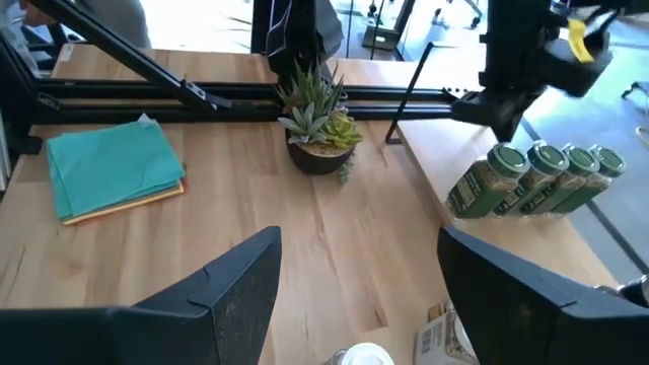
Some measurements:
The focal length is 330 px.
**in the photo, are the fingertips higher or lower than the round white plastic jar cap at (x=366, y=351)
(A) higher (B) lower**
(A) higher

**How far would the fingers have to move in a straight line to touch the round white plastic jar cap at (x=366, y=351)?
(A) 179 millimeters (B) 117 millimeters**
(A) 179 millimeters

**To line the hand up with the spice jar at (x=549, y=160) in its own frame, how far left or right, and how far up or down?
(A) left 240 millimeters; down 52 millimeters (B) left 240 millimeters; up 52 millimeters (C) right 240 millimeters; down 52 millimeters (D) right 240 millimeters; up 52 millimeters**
(C) right 240 millimeters; down 52 millimeters

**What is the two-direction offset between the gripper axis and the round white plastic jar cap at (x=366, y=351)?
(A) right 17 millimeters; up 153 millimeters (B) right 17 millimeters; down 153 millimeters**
(B) right 17 millimeters; down 153 millimeters

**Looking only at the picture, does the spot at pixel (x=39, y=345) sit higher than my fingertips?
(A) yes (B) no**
(B) no

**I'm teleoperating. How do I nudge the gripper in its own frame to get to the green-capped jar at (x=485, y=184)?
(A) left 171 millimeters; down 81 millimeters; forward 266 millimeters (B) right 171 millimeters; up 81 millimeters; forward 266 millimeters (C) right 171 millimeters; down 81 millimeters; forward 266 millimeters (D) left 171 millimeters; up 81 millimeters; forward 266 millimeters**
(C) right 171 millimeters; down 81 millimeters; forward 266 millimeters

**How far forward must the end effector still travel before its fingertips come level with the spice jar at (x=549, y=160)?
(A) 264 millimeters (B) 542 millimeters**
(A) 264 millimeters

